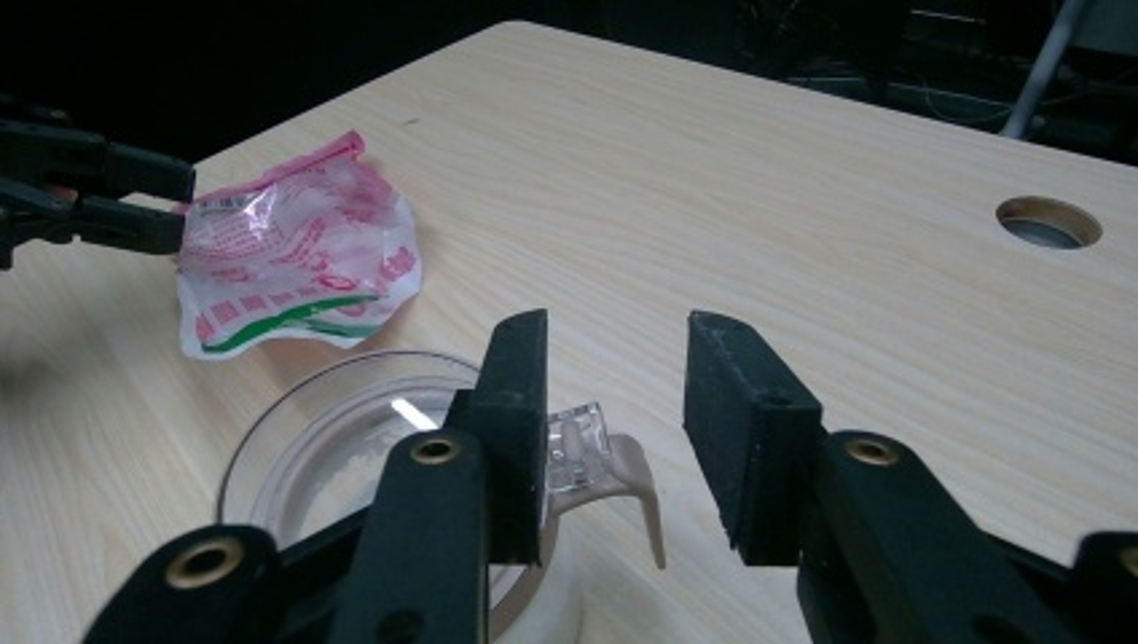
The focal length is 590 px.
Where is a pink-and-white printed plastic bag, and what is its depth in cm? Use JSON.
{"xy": [299, 258], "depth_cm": 34.1}
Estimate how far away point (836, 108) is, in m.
0.44
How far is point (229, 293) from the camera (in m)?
0.29
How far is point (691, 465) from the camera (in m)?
0.25
